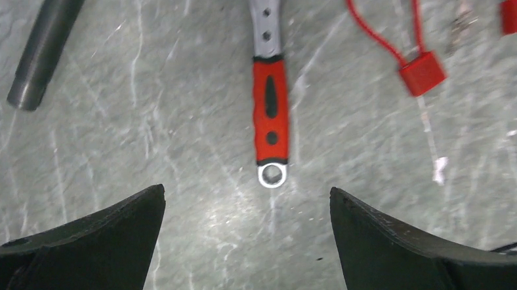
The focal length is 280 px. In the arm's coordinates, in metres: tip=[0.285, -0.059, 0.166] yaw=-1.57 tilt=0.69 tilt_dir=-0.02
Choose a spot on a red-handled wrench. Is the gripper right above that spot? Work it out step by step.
Red-handled wrench: pixel (270, 105)
Going straight down, the gripper lands at: (251, 147)
Error right in the image ≈ 0.019 m
Error up in the image ≈ 0.044 m
Image right, in the arm's axes = (cos(yaw), sin(yaw)) = (cos(-1.57), sin(-1.57)) = (0.001, -1.000)
Image up, in the arm's axes = (-sin(yaw), cos(yaw)) = (1.000, 0.001)
Move = error right × image right + error up × image up = 0.019 × (0.001, -1.000) + 0.044 × (1.000, 0.001) = (0.044, -0.019) m
New position = tip + move = (0.285, -0.059) + (0.044, -0.019) = (0.329, -0.078) m
Distance to move = √(0.044² + (-0.019)²) = 0.048 m
Lined up (within 0.02 m)? 0.048 ≥ 0.02, so no
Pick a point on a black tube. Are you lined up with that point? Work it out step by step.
Black tube: pixel (43, 55)
Going straight down, the gripper lands at: (251, 147)
Error right in the image ≈ -0.196 m
Error up in the image ≈ 0.089 m
Image right, in the arm's axes = (cos(yaw), sin(yaw)) = (cos(-1.57), sin(-1.57)) = (0.001, -1.000)
Image up, in the arm's axes = (-sin(yaw), cos(yaw)) = (1.000, 0.001)
Move = error right × image right + error up × image up = -0.196 × (0.001, -1.000) + 0.089 × (1.000, 0.001) = (0.089, 0.196) m
New position = tip + move = (0.285, -0.059) + (0.089, 0.196) = (0.374, 0.137) m
Distance to move = √(0.089² + 0.196²) = 0.215 m
Lined up (within 0.02 m)? 0.215 ≥ 0.02, so no
